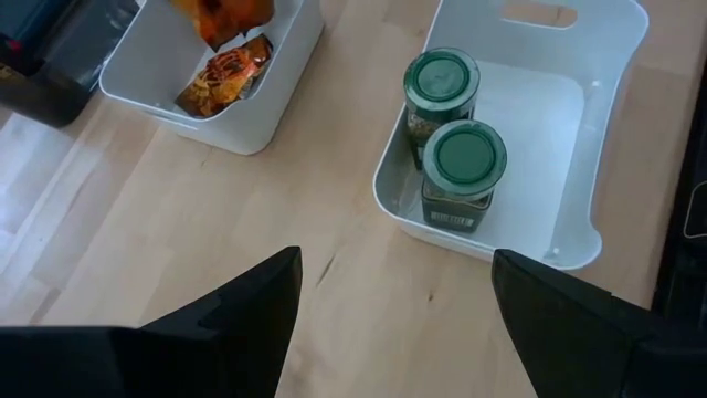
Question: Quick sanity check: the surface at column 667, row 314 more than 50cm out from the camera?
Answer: no

